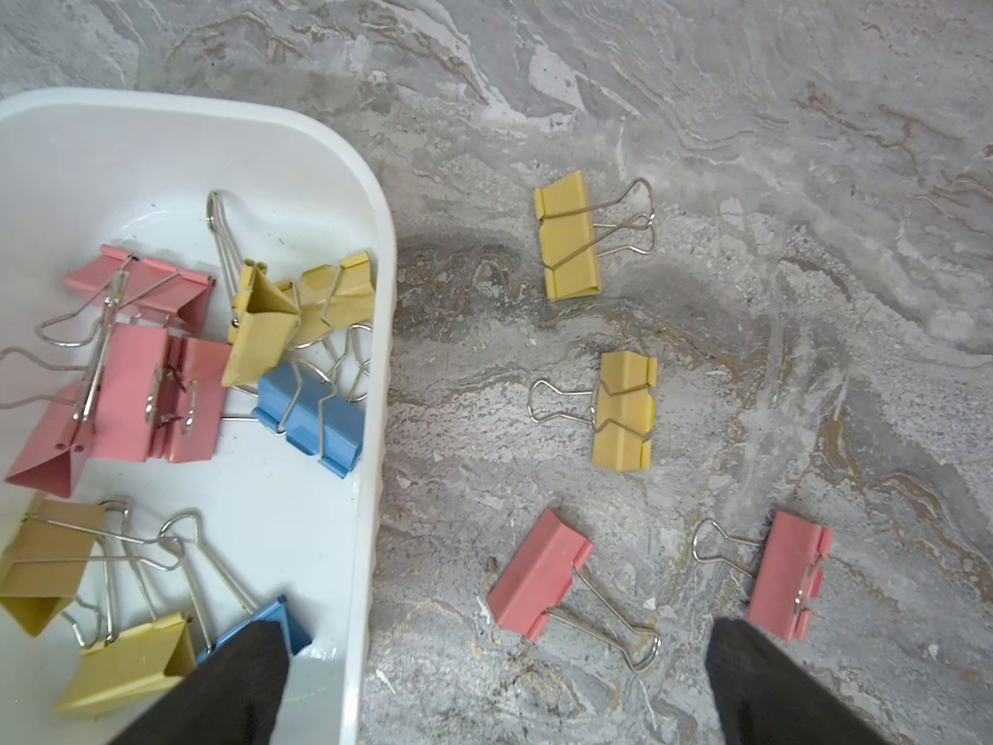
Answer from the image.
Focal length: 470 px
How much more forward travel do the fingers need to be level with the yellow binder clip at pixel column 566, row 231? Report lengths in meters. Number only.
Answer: 0.161
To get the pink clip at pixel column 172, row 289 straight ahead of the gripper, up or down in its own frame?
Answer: up
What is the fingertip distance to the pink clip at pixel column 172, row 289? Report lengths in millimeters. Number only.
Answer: 204
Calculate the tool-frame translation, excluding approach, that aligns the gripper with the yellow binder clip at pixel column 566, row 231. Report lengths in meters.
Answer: right 0.029 / up 0.048
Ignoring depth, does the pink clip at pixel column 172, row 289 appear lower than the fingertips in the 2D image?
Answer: no
